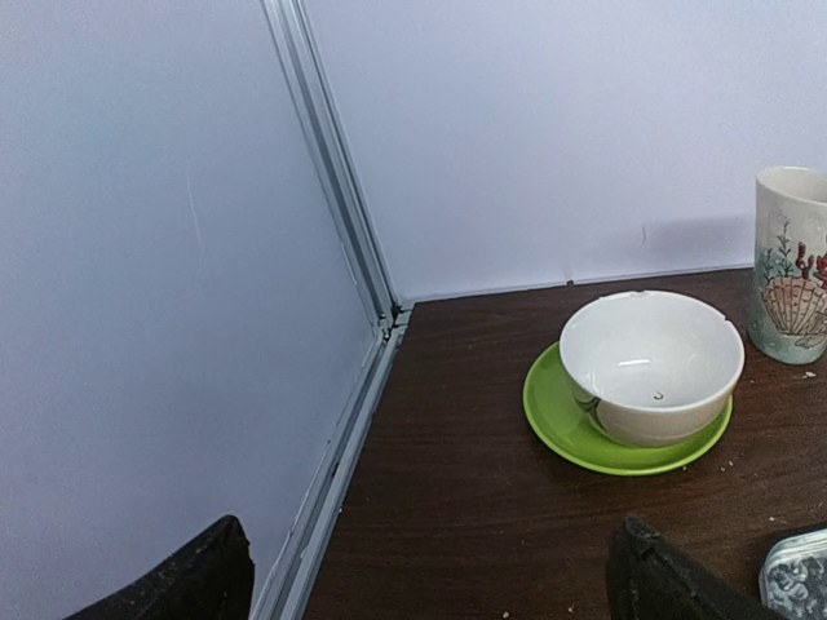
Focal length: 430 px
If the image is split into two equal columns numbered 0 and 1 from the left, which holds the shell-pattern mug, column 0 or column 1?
column 1
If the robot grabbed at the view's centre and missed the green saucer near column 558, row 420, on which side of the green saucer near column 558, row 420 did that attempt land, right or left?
left
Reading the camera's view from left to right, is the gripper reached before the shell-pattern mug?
yes
